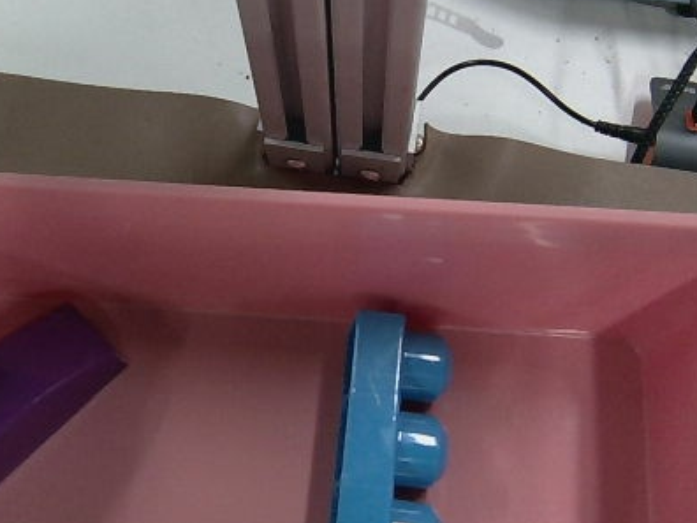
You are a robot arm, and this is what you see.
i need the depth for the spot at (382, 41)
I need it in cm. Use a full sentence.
The distance from the camera to the spot at (382, 41) is 27.6 cm.

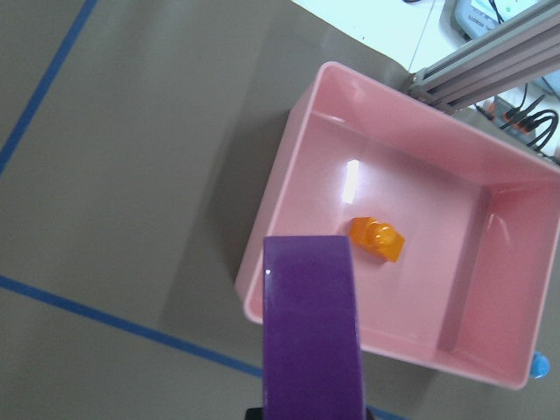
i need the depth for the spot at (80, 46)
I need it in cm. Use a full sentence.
The distance from the camera to the spot at (80, 46) is 40.8 cm.

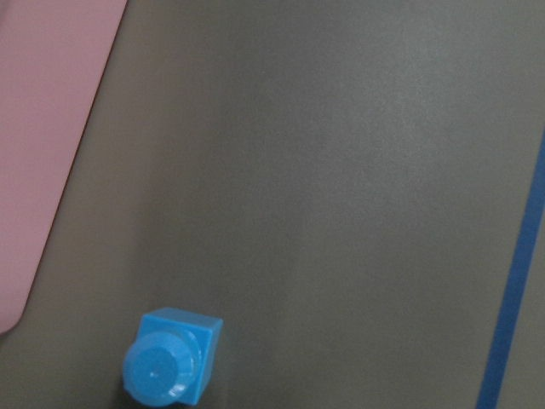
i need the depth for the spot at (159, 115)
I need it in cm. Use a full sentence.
The distance from the camera to the spot at (159, 115) is 22.4 cm.

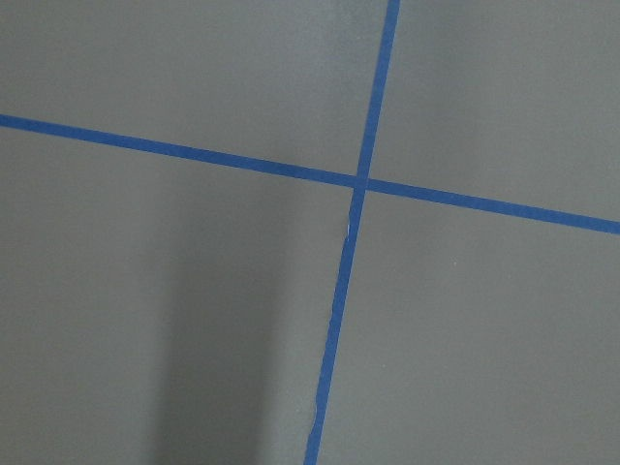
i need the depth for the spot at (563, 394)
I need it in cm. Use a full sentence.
The distance from the camera to the spot at (563, 394) is 35.4 cm.

